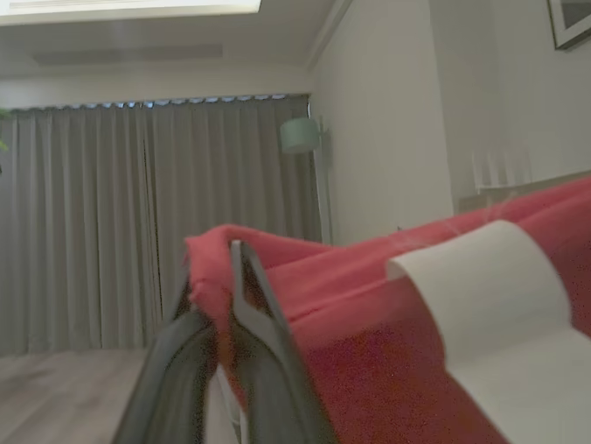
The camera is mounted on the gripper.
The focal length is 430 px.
As far as I can tell, the surface at x=367, y=7 is 8.1 feet from the camera.
The surface at x=352, y=171 is at a depth of 9.4 feet.
The distance of the surface at x=385, y=212 from the surface at x=160, y=71 is about 7.1 feet.
The distance from the surface at x=281, y=191 to the surface at x=47, y=149 is 6.4 feet.
The vector from the surface at x=59, y=154 to the surface at x=352, y=171 has a length of 7.4 feet.
The camera sees the surface at x=281, y=191 at a depth of 11.7 feet.
